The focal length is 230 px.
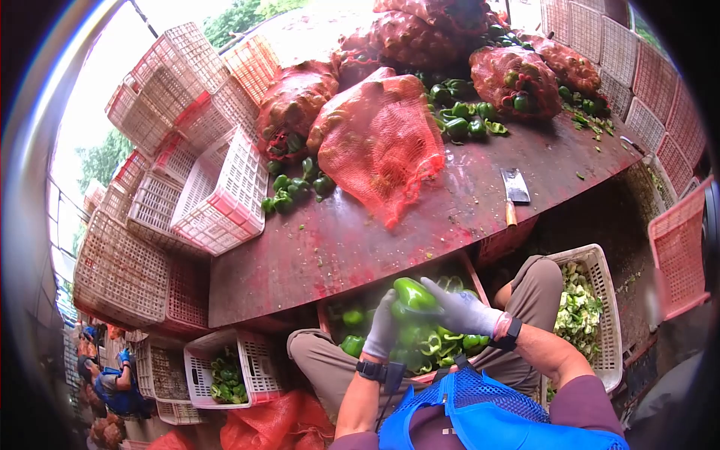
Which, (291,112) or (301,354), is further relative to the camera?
(291,112)

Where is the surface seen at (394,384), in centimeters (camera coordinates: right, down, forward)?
(5.2, 28.0, 38.6)

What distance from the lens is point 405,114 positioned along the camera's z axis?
0.673 metres

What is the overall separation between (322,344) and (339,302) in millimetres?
232

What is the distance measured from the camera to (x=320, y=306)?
735 mm

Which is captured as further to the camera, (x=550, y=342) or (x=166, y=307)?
(x=166, y=307)

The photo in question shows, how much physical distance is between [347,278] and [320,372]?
0.286m

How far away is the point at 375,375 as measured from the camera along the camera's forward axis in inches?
15.65

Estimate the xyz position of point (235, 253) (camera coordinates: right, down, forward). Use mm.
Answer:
(-575, 57, 888)

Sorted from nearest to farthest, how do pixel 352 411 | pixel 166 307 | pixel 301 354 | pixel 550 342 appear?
pixel 550 342
pixel 352 411
pixel 301 354
pixel 166 307

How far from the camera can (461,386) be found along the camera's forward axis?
0.997 feet

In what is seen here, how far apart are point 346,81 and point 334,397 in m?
1.438

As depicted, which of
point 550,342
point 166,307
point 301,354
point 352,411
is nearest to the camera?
point 550,342

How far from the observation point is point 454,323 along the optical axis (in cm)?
38.8

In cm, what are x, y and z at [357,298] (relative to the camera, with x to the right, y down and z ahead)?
(-3.4, 19.4, 76.4)

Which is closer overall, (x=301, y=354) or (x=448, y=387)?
(x=448, y=387)

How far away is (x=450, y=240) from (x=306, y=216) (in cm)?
51.9

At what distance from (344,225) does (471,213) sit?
0.412 m

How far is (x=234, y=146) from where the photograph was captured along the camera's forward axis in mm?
798

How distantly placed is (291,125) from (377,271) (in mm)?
705

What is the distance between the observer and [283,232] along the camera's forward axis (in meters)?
0.839

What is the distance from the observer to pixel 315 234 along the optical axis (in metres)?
0.792

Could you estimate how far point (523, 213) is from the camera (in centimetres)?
57.3
